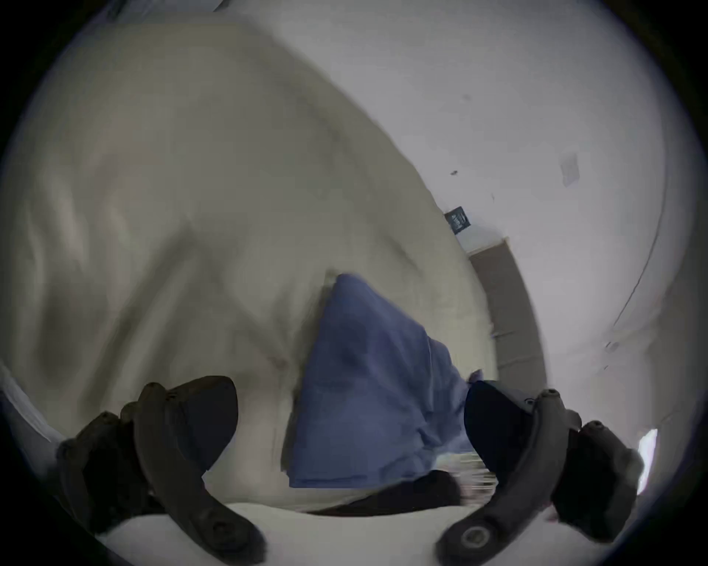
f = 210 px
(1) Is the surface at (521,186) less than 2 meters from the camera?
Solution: Yes
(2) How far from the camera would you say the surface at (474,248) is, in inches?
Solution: About 52.2 inches
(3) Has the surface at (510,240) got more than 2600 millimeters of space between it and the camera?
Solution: No
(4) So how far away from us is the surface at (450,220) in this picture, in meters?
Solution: About 1.200 meters
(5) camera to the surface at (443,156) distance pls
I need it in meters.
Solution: About 0.897 meters
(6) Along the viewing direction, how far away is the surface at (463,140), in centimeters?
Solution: About 80.3 centimeters
